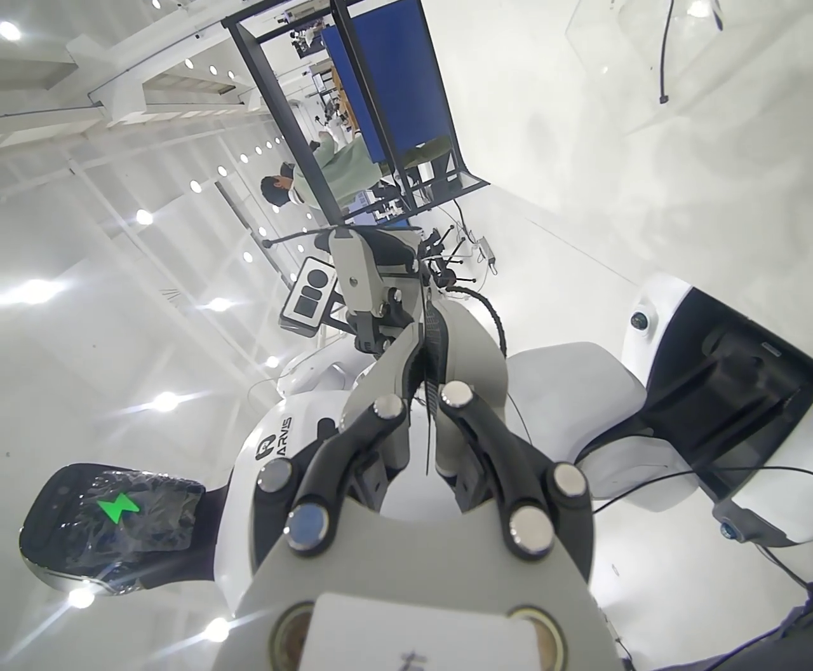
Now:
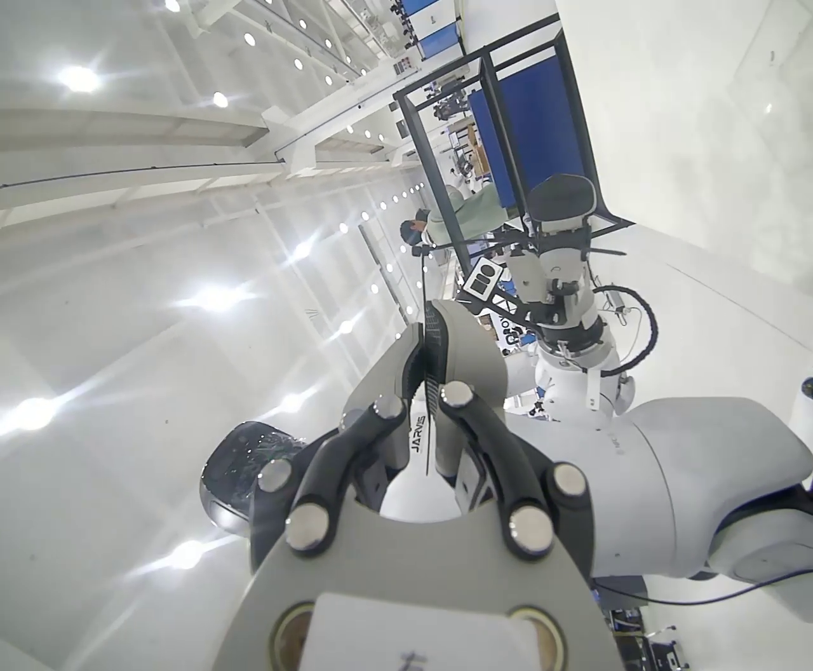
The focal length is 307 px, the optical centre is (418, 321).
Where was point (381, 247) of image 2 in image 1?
[248, 208]
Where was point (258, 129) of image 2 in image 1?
[62, 66]
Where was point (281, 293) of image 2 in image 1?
[123, 274]
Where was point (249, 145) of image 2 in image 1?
[51, 86]
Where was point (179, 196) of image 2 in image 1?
out of view
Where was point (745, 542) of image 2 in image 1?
[598, 470]
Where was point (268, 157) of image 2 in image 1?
[80, 101]
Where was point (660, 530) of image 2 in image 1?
hidden
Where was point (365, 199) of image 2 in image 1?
[219, 151]
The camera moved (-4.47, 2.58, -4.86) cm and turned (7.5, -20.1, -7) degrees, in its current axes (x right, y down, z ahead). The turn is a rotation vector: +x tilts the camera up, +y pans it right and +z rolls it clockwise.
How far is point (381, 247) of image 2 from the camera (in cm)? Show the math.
Same point in image 1: (248, 208)
Lens distortion: small
Without the rotation = (248, 208) rotated by (-7.5, 20.1, 7) degrees = (384, 251)
Disparity in y = 251 - 247 = 4 px, too small to triangulate
Depth by eye ~ 636.8 cm
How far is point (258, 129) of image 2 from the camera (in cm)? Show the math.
Same point in image 1: (62, 66)
Lens distortion: too large to triangulate
Depth by eye ~ 395.0 cm
